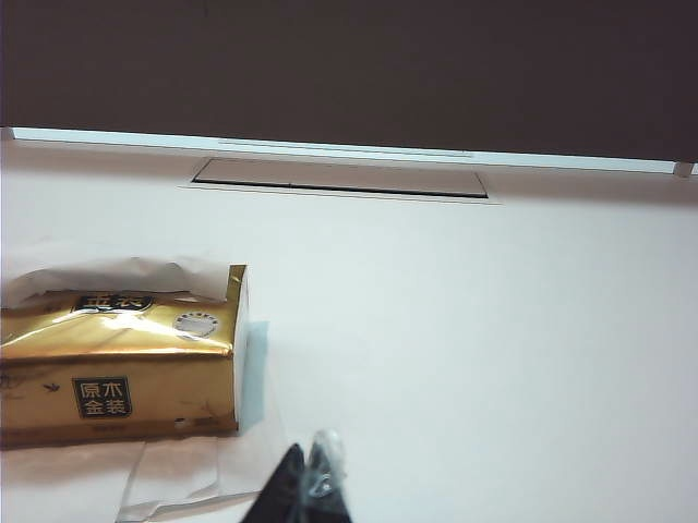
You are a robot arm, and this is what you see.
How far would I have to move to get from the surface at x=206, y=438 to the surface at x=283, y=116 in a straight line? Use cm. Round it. 51 centimetres
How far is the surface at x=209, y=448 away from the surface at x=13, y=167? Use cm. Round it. 55 centimetres
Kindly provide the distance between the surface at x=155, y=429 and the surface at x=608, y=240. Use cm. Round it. 47 centimetres
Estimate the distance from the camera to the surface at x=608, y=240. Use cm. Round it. 53 centimetres
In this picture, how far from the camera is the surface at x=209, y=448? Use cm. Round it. 27 centimetres
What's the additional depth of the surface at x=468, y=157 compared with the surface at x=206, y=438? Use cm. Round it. 45 centimetres
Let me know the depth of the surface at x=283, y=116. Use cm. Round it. 69 centimetres
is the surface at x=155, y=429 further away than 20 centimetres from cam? yes
